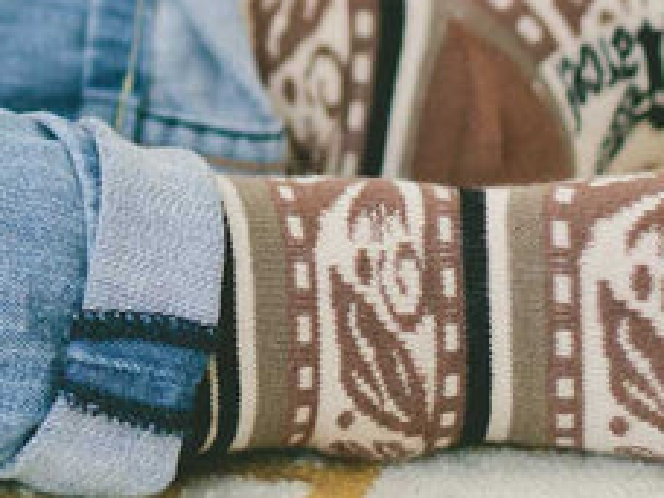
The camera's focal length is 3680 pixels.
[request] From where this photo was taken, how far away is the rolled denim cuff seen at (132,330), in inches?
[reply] 43.3 inches from the camera.
